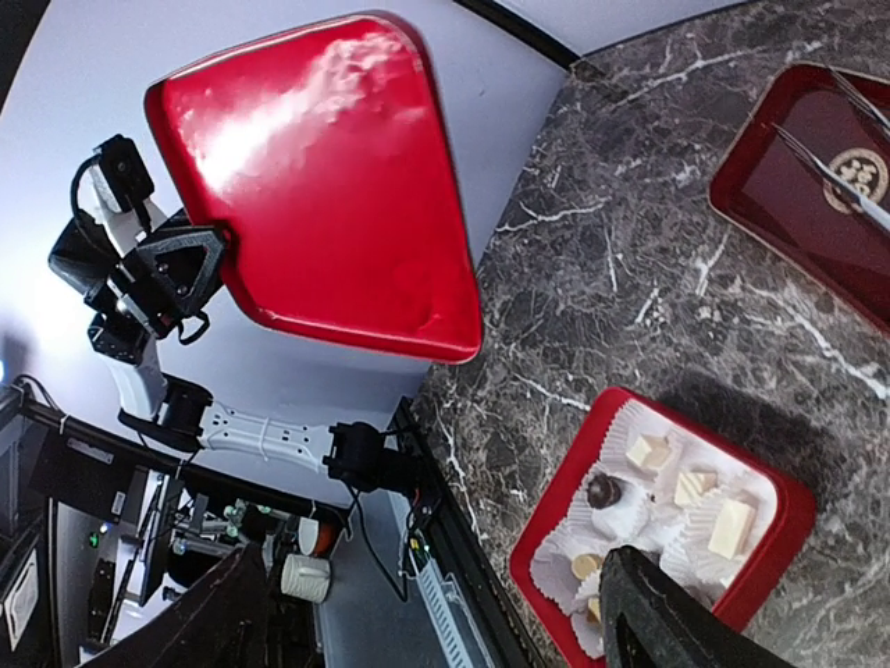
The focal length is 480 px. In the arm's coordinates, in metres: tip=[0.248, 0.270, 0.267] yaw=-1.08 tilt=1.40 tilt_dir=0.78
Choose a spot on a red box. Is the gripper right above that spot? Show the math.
Red box: pixel (789, 529)
Going straight down, the gripper lands at: (816, 586)
Offset right in the image ≈ 0.006 m (as if seen from straight overhead; perspective puts the point's pixel left of the landing spot)
Offset up in the image ≈ 0.033 m
Image right, in the arm's axes = (cos(yaw), sin(yaw)) = (cos(-1.08), sin(-1.08)) = (0.471, -0.882)
Image up, in the arm's axes = (-sin(yaw), cos(yaw)) = (0.882, 0.471)
Move = offset right * image right + offset up * image up = 0.006 * (0.471, -0.882) + 0.033 * (0.882, 0.471) = (0.032, 0.010) m
Target = tip + move = (0.248, 0.270) + (0.032, 0.010) = (0.280, 0.280) m
Distance to move = sqrt(0.032^2 + 0.010^2) = 0.034 m
Lined up (within 0.02 m)? 0.034 >= 0.02, so no
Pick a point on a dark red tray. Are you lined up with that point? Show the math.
Dark red tray: pixel (765, 191)
Going straight down, the gripper lands at: (816, 586)
Offset right in the image ≈ 0.111 m (as if seen from straight overhead; perspective puts the point's pixel left of the landing spot)
Offset up in the image ≈ 0.278 m
Image right, in the arm's axes = (cos(yaw), sin(yaw)) = (cos(-1.08), sin(-1.08)) = (0.471, -0.882)
Image up, in the arm's axes = (-sin(yaw), cos(yaw)) = (0.882, 0.471)
Move = offset right * image right + offset up * image up = 0.111 * (0.471, -0.882) + 0.278 * (0.882, 0.471) = (0.297, 0.033) m
Target = tip + move = (0.248, 0.270) + (0.297, 0.033) = (0.545, 0.303) m
Distance to move = sqrt(0.297^2 + 0.033^2) = 0.299 m
Lined up (within 0.02 m)? 0.299 >= 0.02, so no
